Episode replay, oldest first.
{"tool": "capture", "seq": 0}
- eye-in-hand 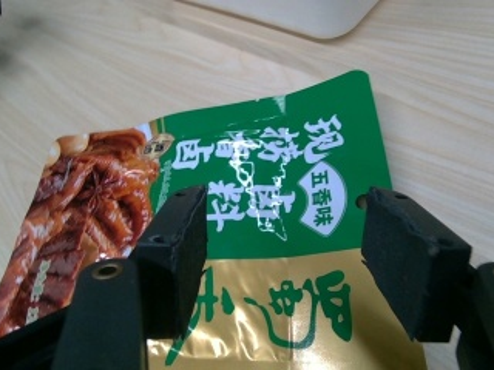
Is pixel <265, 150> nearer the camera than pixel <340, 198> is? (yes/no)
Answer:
no
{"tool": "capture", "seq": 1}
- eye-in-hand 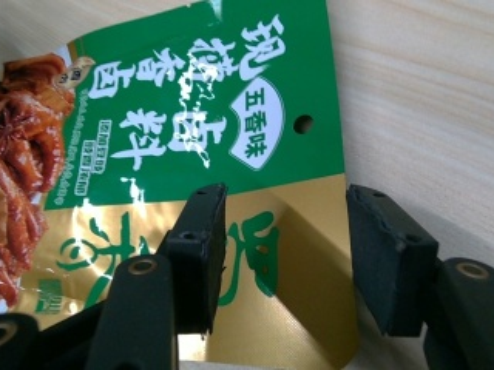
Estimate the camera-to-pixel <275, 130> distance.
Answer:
about 0.135 m
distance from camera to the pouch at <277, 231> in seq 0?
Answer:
about 0.168 m
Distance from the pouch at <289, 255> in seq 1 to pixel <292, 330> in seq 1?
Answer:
about 0.025 m
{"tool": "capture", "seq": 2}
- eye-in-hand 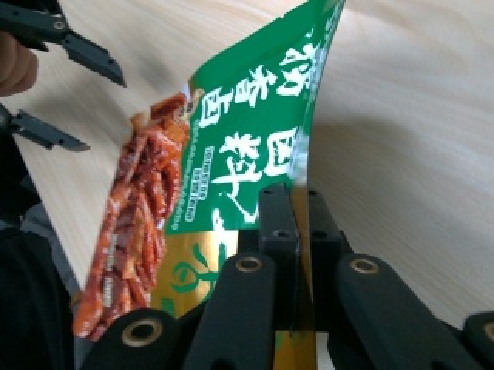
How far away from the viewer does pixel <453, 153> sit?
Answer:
about 0.144 m
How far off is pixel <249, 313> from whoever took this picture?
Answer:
about 0.057 m
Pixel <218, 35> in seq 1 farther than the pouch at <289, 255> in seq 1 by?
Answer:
about 0.043 m
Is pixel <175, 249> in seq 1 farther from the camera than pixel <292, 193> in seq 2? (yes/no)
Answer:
no
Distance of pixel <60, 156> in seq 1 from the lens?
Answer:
about 0.161 m
